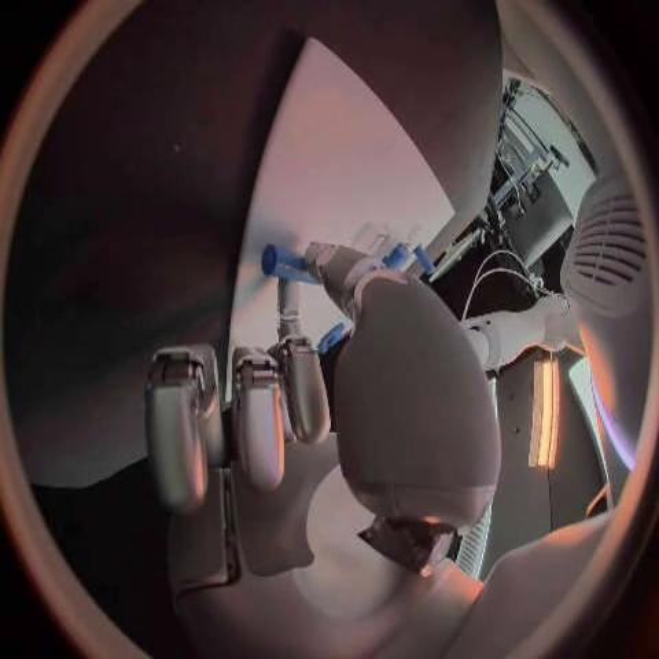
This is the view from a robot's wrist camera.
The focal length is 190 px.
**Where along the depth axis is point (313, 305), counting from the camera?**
22.4 cm.

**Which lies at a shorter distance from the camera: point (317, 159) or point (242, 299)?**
Point (317, 159).

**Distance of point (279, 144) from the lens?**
6.6 cm.

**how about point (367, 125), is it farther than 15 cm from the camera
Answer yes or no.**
No.

